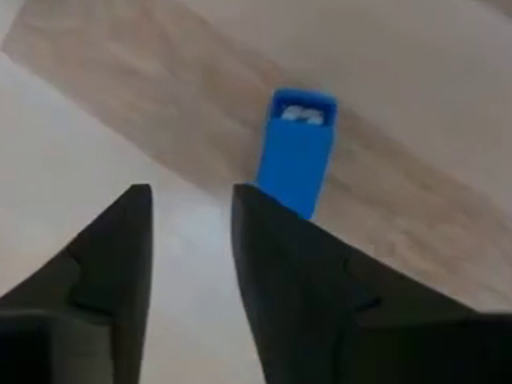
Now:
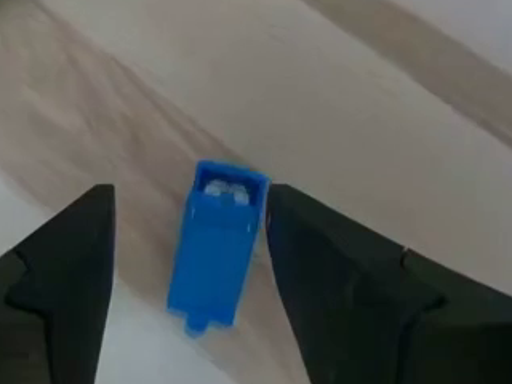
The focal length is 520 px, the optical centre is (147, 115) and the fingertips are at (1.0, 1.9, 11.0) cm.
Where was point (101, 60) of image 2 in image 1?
[172, 9]
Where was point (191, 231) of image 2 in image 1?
[270, 153]
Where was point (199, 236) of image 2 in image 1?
[277, 156]
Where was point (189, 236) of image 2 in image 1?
[268, 157]
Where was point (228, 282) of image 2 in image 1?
[305, 190]
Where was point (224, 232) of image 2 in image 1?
[301, 151]
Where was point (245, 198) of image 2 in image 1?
[319, 120]
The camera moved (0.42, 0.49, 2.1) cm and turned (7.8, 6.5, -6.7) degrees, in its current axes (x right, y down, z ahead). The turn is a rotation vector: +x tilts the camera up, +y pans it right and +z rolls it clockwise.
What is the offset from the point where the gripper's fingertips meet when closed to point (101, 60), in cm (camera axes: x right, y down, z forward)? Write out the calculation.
In image 1: (172, 9)
Lens distortion: small
Corrected for the turn = (172, 9) rotated by (-7.8, -6.5, 6.7) degrees = (121, 81)
Parallax in y = 81 - 60 = 21 px
Pixels from centre = 81 - 115 = -34 px
Depth = (focal length · move down - pixels from centre · move ahead) / parallax = (520 · 0.49 - (-34) · 2.1) / 21 = (254.8 - (-71.4)) / 21 = 326.2 / 21 = 15.5 cm
Right of the camera = (x - centre x) · depth / focal length = (101 - 147) · 15.5 / 520 = -1.4 cm
Down from the camera = (y - centre y) · depth / focal length = (60 - 115) · 15.5 / 520 = -1.6 cm
Offset = (right, down, depth) - fingertips = (-1.4, -1.6, 15.5) - (1.0, 1.9, 11.0) = (-2.4, -3.5, 4.5) cm
Would the fingertips close on that exact spot? no
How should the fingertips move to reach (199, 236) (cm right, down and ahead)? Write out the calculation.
In image 1: (277, 156)
Lens distortion: small
Corrected for the turn = (277, 156) rotated by (-7.8, -6.5, 6.7) degrees = (208, 238)
Parallax in x = 208 - 199 = 9 px, too small to triangulate
Depth by eye ≈ 11.7 cm
Right of the camera = (x - centre x) · depth / focal length = (199 - 147) · 11.7 / 520 = 1.2 cm
Down from the camera = (y - centre y) · depth / focal length = (236 - 115) · 11.7 / 520 = 2.7 cm
Offset = (right, down, depth) - fingertips = (1.2, 2.7, 11.7) - (1.0, 1.9, 11.0) = (0.2, 0.8, 0.7) cm
Would the fingertips close on that exact spot? maybe
